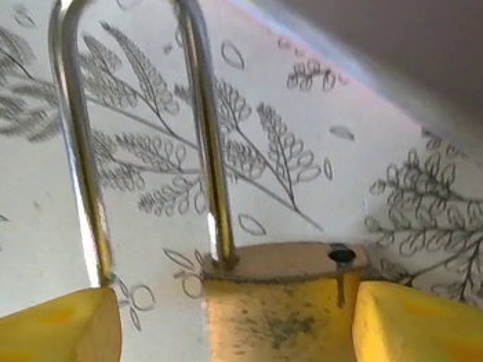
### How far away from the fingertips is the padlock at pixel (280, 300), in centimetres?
0.9 centimetres

